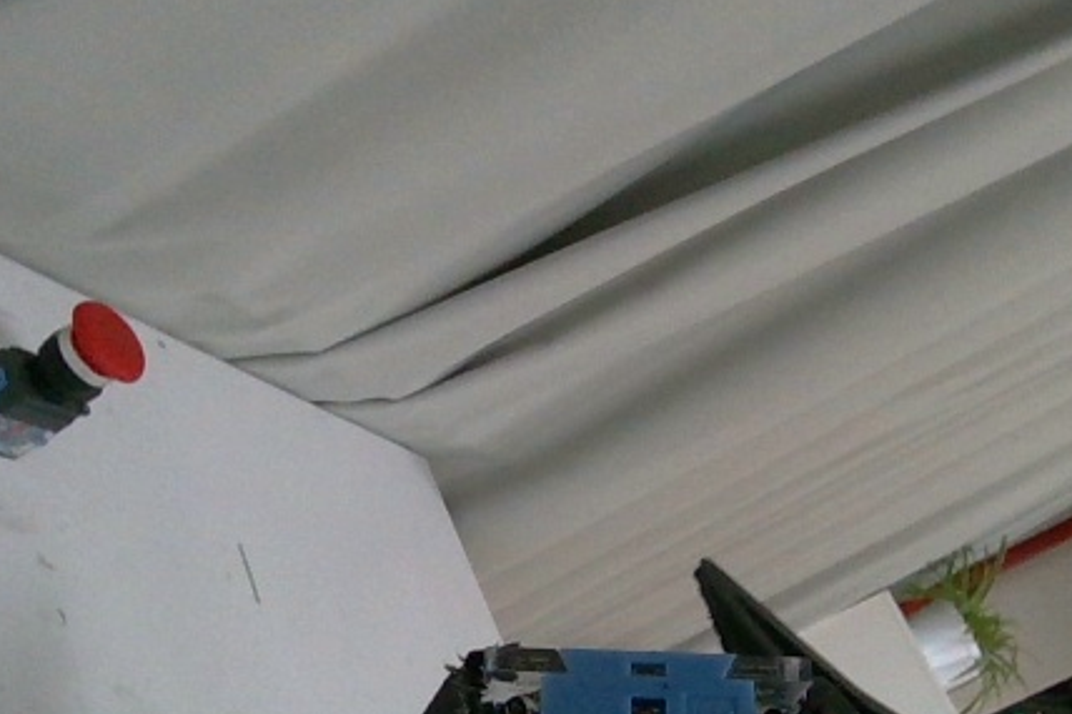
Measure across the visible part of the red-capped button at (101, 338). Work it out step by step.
Real span ≈ 3.6 cm
Opposite edges: (73, 310), (138, 375)
Apparent span = sqrt((138 - 73)^2 + (375 - 310)^2) = 92 px
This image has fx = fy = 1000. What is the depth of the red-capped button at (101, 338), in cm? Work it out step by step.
Distance = focal length * real span / apparent span = 1000 * 3.6 / 92 = 39.1 cm
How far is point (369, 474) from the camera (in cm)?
80.8
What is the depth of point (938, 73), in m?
0.632
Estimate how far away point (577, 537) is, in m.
1.017
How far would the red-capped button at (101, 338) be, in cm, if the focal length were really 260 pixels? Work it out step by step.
Distance = focal length * real span / apparent span = 260 * 3.6 / 92 = 10.2 cm
